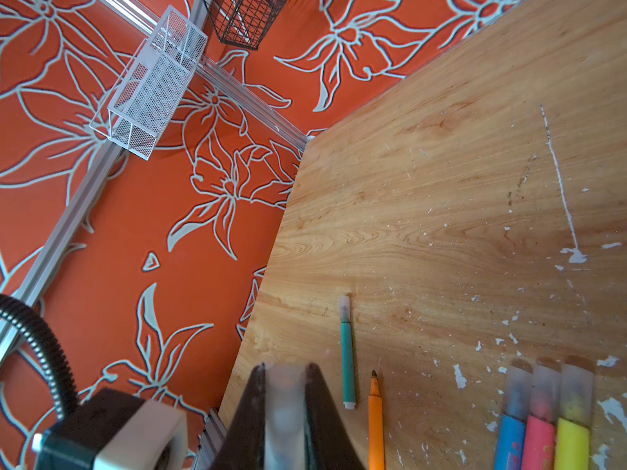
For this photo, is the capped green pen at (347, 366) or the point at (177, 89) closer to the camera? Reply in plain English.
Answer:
Should be the capped green pen at (347, 366).
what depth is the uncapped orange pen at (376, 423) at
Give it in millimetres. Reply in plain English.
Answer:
That's 302 millimeters.
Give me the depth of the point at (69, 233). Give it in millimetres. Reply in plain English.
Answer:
It's 457 millimeters away.
